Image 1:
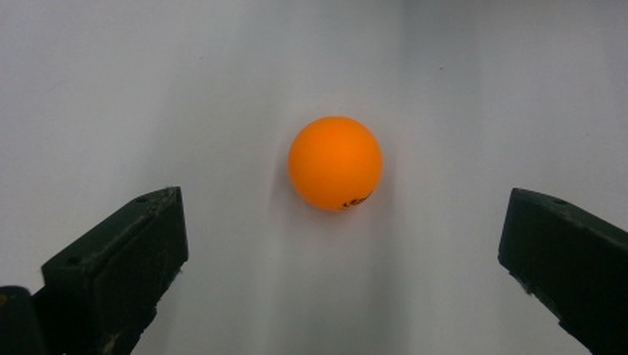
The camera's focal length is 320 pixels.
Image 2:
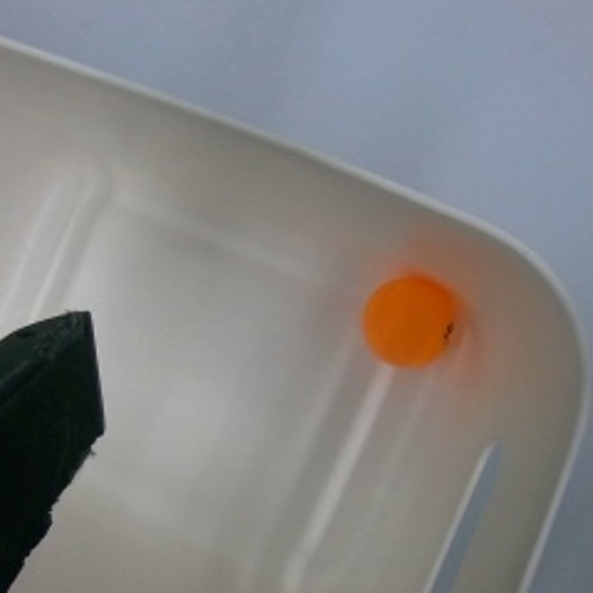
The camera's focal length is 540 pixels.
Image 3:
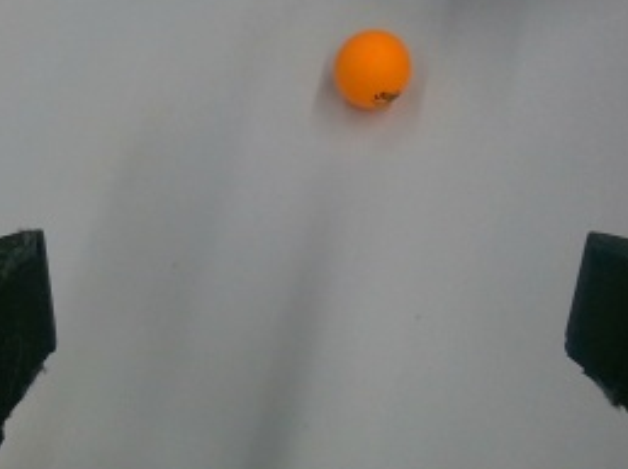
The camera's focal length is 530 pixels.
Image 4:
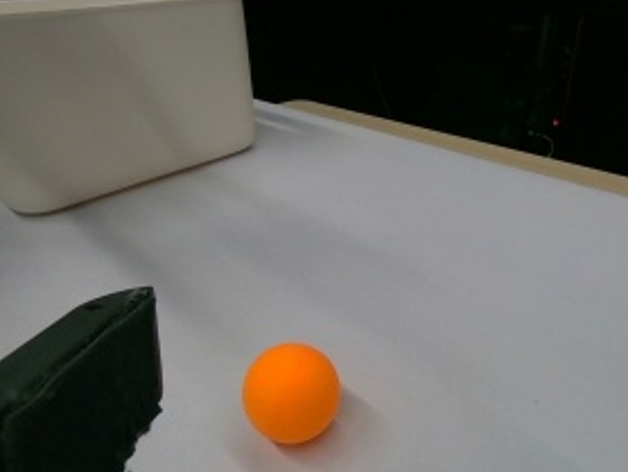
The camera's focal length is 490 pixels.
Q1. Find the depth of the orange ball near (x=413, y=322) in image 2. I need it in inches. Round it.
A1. approx. 10 inches

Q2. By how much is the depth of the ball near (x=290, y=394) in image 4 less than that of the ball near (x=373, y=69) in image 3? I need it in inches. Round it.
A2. 3 inches

